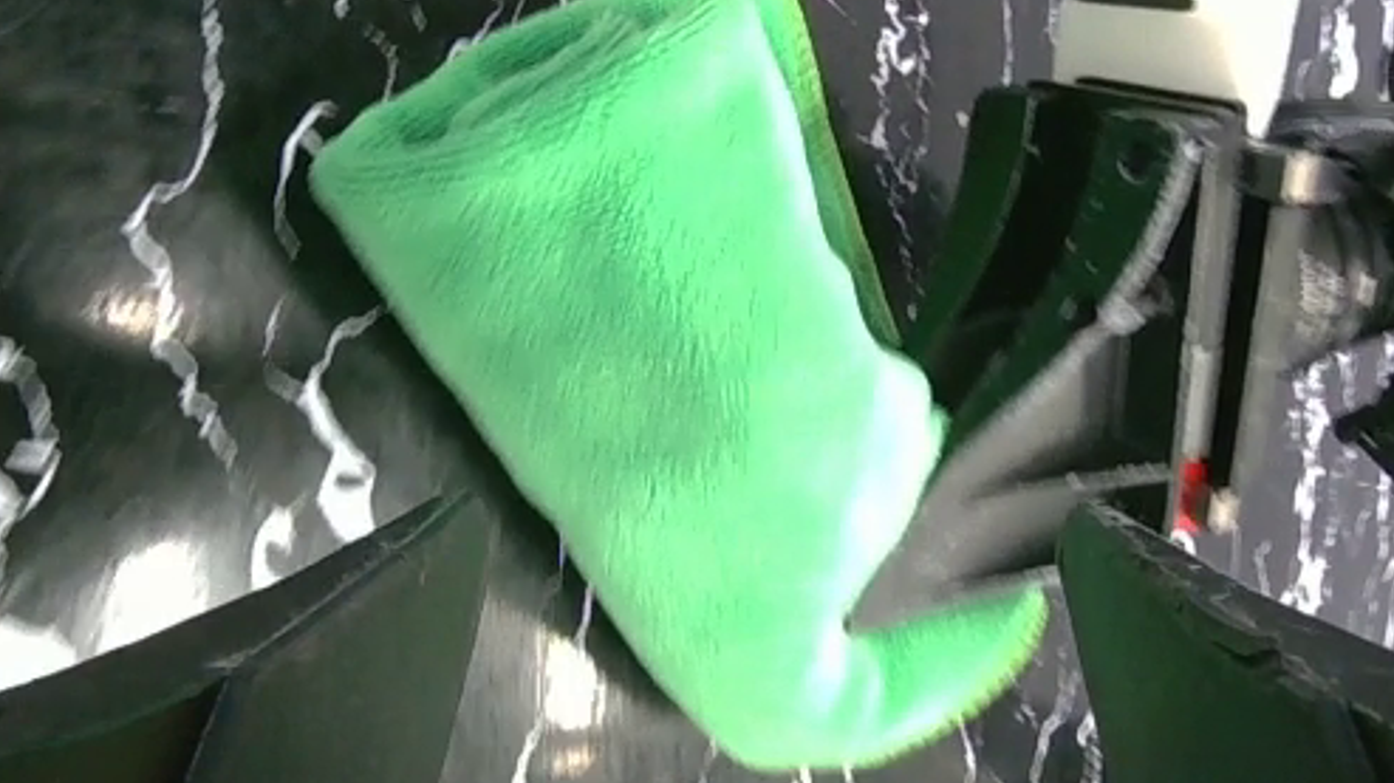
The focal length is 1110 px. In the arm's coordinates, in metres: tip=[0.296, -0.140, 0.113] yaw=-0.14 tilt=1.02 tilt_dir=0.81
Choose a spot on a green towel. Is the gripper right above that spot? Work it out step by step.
Green towel: at (603, 221)
Spot straight below the gripper: (427, 450)
Offset right in the picture ~ 0.003 m
Offset up in the picture ~ 0.044 m
Picture right, in the arm's axes = (cos(yaw), sin(yaw)) = (cos(-0.14), sin(-0.14)) = (0.990, -0.140)
Picture up, in the arm's axes = (-sin(yaw), cos(yaw)) = (0.140, 0.990)
Move = offset right * picture right + offset up * picture up = 0.003 * (0.990, -0.140) + 0.044 * (0.140, 0.990) = (0.009, 0.043) m
Goal = tip + move = (0.296, -0.140) + (0.009, 0.043) = (0.305, -0.097) m
Length of the move = sqrt(0.009**2 + 0.043**2) = 0.044 m
Lined up (within 0.02 m)? 0.044 >= 0.02, so no
